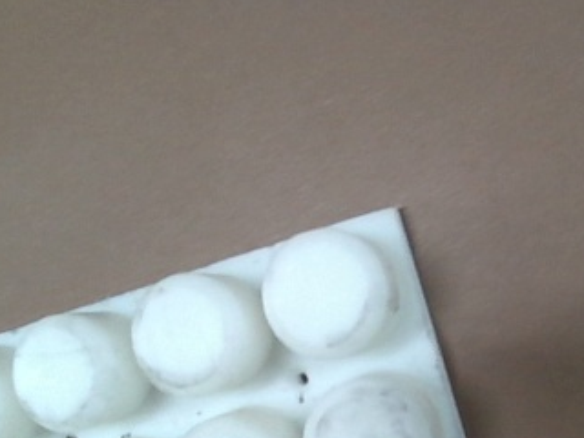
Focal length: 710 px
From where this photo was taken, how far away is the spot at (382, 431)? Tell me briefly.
Close to 14.6 centimetres.
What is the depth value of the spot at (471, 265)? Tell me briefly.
Maybe 15.4 centimetres.
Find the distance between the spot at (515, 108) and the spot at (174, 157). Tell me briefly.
Straight line: 8.4 centimetres.
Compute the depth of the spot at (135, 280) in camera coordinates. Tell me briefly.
About 18.3 centimetres from the camera.
